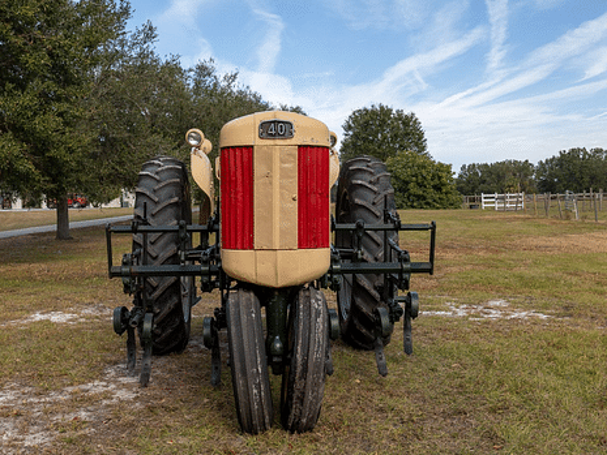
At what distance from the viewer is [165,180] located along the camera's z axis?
6.25 meters

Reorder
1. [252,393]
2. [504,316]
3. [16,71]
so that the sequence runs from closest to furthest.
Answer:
1. [252,393]
2. [504,316]
3. [16,71]

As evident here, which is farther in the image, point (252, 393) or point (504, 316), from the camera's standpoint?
point (504, 316)

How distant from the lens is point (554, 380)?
5154mm

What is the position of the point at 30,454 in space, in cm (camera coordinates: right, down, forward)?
(-176, 146, 382)

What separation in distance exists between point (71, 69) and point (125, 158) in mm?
7167

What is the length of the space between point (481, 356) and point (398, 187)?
5461 cm

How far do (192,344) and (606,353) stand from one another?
14.0ft

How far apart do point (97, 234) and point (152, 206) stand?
21.6 metres

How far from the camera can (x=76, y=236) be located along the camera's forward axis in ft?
80.7

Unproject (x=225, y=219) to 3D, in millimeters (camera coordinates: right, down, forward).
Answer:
(-537, -54, 4078)

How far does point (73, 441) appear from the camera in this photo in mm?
3998

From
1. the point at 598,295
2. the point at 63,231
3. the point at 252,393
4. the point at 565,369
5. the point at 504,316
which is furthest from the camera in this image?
the point at 63,231

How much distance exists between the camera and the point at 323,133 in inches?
162

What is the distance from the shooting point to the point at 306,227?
4032mm

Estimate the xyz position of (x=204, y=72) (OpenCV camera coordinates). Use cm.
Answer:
(-624, -976, 3740)

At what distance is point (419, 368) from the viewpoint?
5581mm

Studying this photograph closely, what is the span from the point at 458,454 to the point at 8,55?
43.3ft

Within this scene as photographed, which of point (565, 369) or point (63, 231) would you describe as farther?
point (63, 231)

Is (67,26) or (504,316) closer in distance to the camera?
(504,316)

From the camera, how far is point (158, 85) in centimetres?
2434

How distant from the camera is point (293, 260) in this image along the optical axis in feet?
13.1

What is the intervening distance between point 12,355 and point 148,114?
18.9 meters
